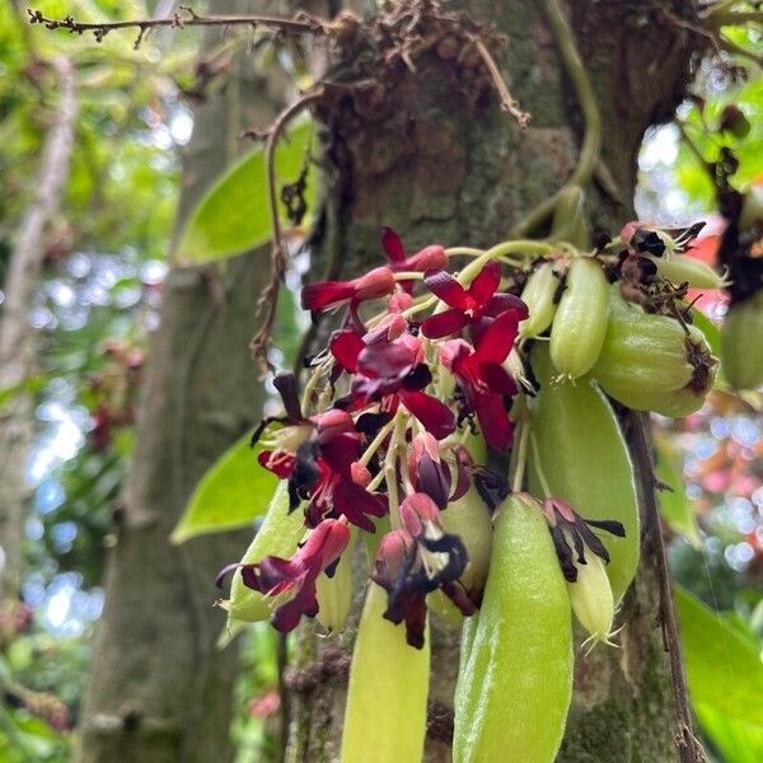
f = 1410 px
> In three-dimensional space, how far apart are the dark red flower at (420,566) and the brown twig at (185,20)? Tell me briefly.
~8 inches
> From where this photo was taken, how far away is the unripe bilimbi fruit at (585,460)? Tell me briefly.
Looks like 13 inches.
> What is the distance between the camera and the spot at pixel (478,547)? Tell me briefly.
I'd say 12 inches.
> Depth estimate for the dark red flower at (420,566), please. Tell me briefly.
Maybe 11 inches.
> Looking at this photo, what's the depth of the brown twig at (185,20)? Tell me briefly.
Roughly 16 inches from the viewpoint.
> In this picture, how far from the camera is the spot at pixel (375,622)? Tell me briefly.
About 12 inches from the camera.
